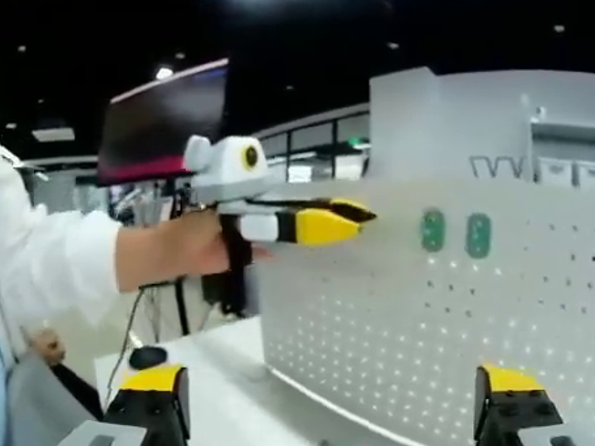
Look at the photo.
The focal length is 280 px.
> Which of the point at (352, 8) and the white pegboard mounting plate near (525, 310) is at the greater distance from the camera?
point at (352, 8)
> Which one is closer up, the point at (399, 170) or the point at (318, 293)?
point at (318, 293)
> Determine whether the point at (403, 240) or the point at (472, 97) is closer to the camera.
point at (403, 240)
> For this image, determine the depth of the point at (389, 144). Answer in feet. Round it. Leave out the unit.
9
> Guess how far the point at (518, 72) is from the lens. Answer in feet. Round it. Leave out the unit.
6
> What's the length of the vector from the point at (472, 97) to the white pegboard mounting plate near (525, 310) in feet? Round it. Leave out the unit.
9
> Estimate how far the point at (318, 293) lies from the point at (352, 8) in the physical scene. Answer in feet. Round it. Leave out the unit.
8
